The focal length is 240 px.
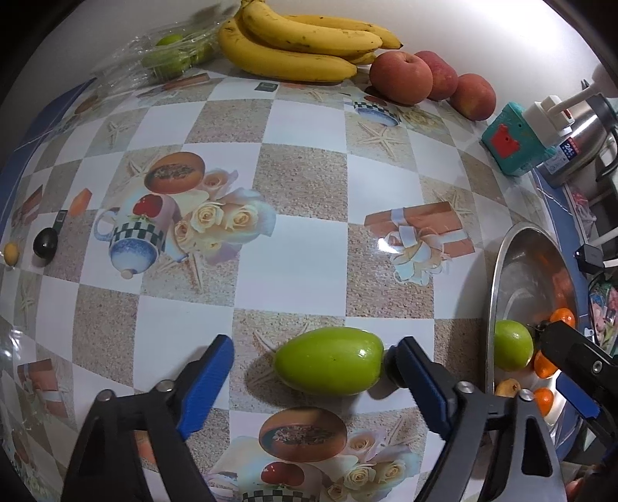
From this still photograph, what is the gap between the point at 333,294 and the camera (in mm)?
142

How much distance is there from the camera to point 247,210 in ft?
0.479

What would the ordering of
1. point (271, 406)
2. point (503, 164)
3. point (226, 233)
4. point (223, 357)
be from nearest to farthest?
1. point (223, 357)
2. point (271, 406)
3. point (226, 233)
4. point (503, 164)

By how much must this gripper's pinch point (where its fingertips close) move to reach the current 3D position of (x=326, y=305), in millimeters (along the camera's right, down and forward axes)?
(9, -15, 9)

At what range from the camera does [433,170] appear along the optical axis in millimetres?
184

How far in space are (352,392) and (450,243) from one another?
13.6 cm

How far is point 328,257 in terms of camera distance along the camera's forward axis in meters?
0.147

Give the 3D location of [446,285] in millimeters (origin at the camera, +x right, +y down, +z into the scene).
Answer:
(99, 10, 157)

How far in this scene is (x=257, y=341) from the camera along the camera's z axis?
0.128 meters

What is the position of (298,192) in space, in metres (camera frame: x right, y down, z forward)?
(-0.010, -0.054, 0.155)

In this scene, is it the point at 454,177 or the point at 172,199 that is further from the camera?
the point at 454,177

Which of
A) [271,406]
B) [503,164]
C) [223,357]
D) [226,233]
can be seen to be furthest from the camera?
[503,164]

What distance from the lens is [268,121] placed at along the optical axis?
0.548 feet

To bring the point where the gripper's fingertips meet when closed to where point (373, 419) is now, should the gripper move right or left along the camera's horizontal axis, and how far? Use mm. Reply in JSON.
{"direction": "right", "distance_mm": 38}

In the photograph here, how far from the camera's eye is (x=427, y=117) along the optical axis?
21.2 centimetres

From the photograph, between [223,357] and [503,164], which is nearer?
[223,357]

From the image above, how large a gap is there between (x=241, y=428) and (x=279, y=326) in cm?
6.7

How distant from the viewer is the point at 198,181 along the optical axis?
14.6cm

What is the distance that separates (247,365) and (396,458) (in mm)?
121

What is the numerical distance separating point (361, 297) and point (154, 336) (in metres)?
0.132

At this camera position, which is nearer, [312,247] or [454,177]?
[312,247]

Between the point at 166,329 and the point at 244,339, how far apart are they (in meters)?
0.050

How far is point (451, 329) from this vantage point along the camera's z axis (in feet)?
0.491

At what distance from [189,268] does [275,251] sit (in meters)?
0.055

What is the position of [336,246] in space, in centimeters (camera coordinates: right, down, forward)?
(1.5, -1.6, 14.9)

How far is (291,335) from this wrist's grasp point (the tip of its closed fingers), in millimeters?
12

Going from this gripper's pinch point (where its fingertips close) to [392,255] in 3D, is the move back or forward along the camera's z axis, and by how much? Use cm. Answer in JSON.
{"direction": "forward", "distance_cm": 2.4}
